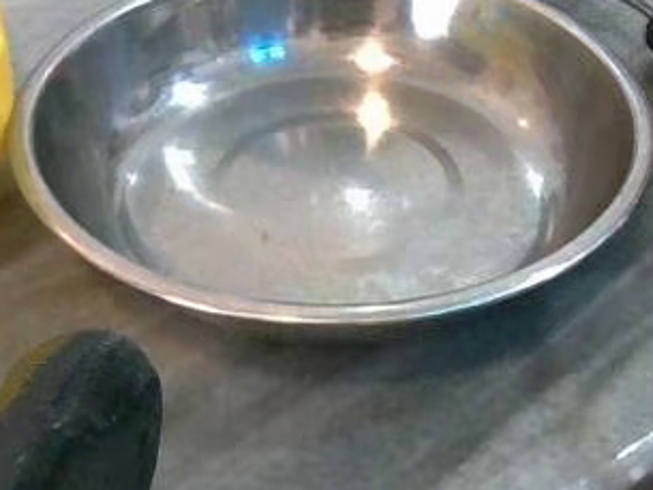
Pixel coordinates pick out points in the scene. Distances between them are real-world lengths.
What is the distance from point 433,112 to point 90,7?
5.41 inches

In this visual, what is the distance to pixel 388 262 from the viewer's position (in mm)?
233

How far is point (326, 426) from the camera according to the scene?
0.195 metres

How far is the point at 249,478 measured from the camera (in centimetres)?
18.5

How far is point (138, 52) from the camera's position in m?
0.264

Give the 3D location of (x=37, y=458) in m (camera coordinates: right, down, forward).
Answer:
(-0.023, 0.017, 0.071)

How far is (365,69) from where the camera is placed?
0.933 ft

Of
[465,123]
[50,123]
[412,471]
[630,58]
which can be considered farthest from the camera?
[630,58]

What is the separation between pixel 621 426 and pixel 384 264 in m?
0.074

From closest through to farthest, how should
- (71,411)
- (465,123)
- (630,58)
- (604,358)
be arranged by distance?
(71,411)
(604,358)
(465,123)
(630,58)

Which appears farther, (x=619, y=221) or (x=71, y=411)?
(x=619, y=221)

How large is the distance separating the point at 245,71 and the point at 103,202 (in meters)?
0.069

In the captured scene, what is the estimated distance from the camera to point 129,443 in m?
0.090

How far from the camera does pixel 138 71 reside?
26.3cm

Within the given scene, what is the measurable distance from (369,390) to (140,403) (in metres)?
0.115

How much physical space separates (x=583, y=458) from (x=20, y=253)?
15.2 cm

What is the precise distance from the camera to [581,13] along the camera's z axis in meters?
0.332

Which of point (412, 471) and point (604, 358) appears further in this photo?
point (604, 358)

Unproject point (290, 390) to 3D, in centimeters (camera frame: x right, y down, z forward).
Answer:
(-0.8, 3.4, 20.3)

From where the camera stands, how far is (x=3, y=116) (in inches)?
8.79

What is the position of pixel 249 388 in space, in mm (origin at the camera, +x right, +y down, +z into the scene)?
(-18, 34, 203)

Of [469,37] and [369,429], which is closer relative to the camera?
[369,429]

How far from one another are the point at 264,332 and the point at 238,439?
0.085ft
